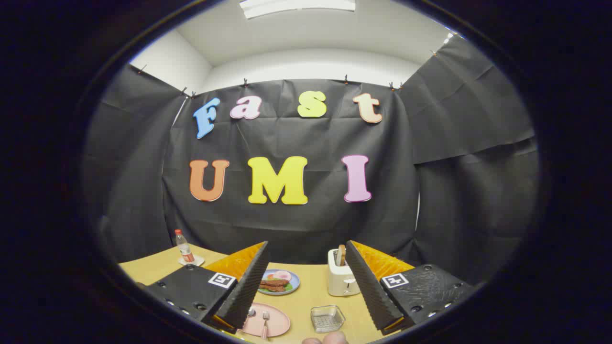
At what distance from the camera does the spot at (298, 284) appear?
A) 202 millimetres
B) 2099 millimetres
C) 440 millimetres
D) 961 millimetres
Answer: C
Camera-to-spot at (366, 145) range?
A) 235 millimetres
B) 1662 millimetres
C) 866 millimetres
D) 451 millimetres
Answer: C
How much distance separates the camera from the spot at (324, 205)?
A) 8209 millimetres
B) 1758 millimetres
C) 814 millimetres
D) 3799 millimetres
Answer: C
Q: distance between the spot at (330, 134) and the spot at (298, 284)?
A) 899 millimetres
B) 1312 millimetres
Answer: A
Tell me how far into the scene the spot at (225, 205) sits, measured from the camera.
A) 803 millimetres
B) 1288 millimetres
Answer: A
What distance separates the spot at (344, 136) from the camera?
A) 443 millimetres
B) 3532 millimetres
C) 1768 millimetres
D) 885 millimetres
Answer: D
